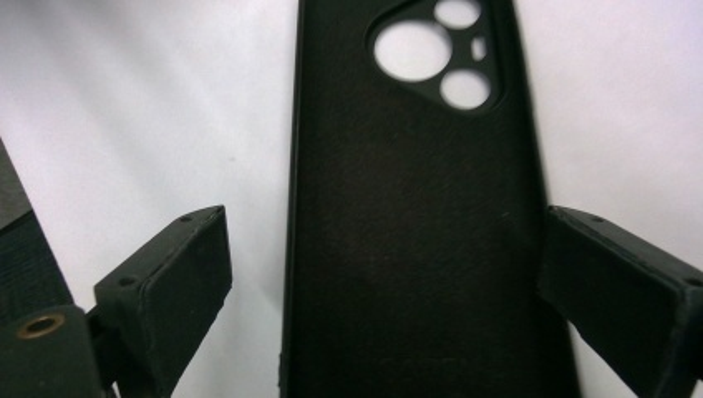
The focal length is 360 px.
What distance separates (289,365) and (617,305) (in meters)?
0.087

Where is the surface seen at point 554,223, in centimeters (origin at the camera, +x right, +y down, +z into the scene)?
(5.0, 0.6, 8.8)

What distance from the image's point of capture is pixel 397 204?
4.12 inches

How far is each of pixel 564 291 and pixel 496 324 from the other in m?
0.019

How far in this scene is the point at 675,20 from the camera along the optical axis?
0.144m

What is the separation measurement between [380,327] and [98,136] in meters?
0.121

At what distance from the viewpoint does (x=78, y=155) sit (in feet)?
0.425

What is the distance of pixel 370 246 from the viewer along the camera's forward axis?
0.100 meters

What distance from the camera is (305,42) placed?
143 millimetres

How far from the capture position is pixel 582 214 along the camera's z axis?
0.087m

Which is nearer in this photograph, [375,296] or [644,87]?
[375,296]

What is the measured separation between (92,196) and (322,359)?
0.324 ft

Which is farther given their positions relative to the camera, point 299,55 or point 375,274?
point 299,55

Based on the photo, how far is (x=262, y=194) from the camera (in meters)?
0.124

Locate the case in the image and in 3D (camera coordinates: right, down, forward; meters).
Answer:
(415, 218), at (0.018, 0.006, 0.103)

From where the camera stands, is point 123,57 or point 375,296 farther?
point 123,57

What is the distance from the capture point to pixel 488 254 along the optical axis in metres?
0.098

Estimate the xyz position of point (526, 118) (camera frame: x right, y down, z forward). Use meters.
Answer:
(0.064, -0.029, 0.130)
